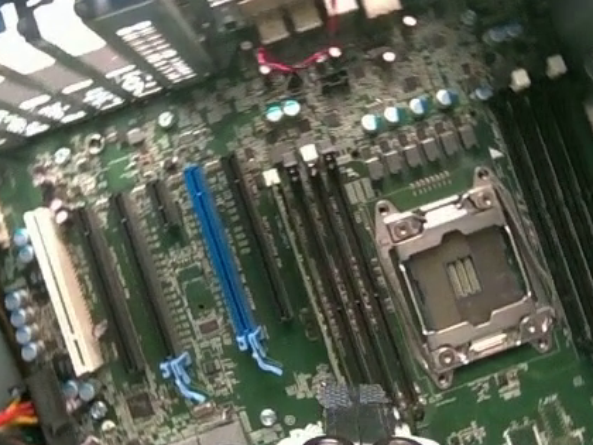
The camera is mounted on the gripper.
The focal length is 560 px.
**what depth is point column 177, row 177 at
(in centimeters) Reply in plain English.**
The distance between the lens and point column 177, row 177 is 29.8 cm.

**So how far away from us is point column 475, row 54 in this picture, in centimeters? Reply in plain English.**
Point column 475, row 54 appears at a camera distance of 29.0 cm.

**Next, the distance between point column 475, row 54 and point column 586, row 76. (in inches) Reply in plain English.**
The Euclidean distance from point column 475, row 54 to point column 586, row 76 measures 2.3 in.

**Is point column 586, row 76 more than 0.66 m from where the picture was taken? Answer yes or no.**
No.

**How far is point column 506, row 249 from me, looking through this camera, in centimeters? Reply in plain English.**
Along the camera's viewing axis, point column 506, row 249 is 28.8 cm out.

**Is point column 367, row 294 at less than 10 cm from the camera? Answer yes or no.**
No.

